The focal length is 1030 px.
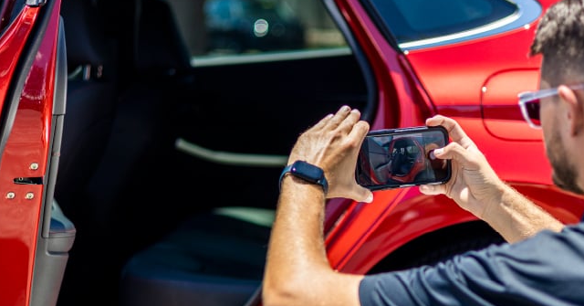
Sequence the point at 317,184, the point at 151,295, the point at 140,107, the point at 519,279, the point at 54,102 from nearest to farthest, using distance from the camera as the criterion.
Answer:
1. the point at 519,279
2. the point at 317,184
3. the point at 54,102
4. the point at 151,295
5. the point at 140,107

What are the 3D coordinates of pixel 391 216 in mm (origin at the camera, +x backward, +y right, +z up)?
(-2348, 230, -147)

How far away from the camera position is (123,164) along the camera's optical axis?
3465mm

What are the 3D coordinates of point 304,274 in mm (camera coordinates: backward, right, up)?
(-1329, 16, -157)

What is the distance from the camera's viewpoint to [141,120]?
3600 millimetres

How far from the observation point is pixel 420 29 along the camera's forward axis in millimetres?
2453

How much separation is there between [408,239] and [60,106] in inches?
33.0

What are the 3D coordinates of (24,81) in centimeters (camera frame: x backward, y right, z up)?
(-216, -55, 15)

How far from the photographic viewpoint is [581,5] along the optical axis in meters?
1.29

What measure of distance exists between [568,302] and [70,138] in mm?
2007

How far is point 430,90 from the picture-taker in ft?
7.77

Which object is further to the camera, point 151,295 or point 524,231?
point 151,295

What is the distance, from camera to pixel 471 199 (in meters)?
1.75

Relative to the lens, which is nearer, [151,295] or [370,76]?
[370,76]

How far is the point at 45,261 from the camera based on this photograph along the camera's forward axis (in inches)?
94.7

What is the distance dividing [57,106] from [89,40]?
0.63 meters

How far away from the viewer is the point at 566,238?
1.23 metres

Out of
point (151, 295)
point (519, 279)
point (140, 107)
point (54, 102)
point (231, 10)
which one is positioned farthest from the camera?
point (231, 10)

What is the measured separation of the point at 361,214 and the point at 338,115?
0.81 meters

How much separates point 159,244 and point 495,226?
194 centimetres

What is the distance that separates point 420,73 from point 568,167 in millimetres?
1083

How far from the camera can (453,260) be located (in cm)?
129

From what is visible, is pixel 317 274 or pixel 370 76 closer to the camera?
pixel 317 274
